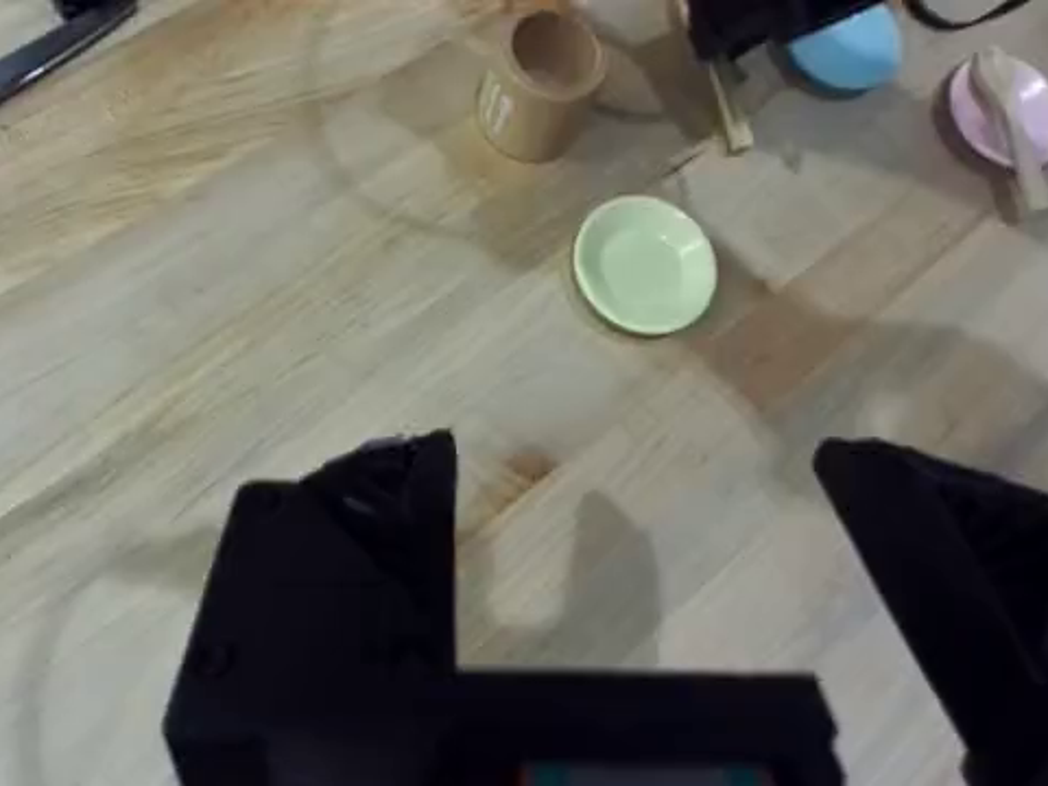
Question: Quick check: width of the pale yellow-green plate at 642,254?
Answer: around 7.8cm

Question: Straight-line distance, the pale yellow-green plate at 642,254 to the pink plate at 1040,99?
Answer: around 29.2cm

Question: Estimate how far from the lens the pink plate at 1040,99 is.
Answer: around 49.8cm

